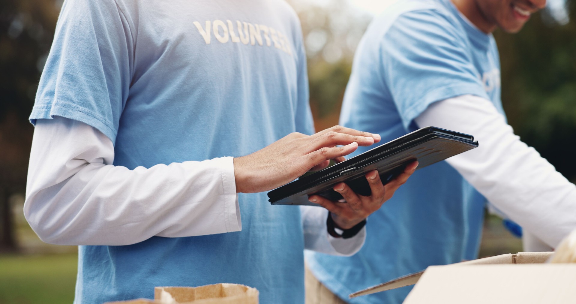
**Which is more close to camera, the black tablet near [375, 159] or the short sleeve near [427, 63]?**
Should be the black tablet.

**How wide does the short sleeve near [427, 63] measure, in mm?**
Probably around 149 millimeters.

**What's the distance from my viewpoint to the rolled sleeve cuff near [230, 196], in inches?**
37.0 inches or so.

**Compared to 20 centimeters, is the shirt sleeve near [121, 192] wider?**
no

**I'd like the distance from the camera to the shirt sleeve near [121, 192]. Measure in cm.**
It's about 93.2 centimeters away.

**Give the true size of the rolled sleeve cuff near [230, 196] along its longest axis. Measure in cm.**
Around 9.0 centimeters, longest side.

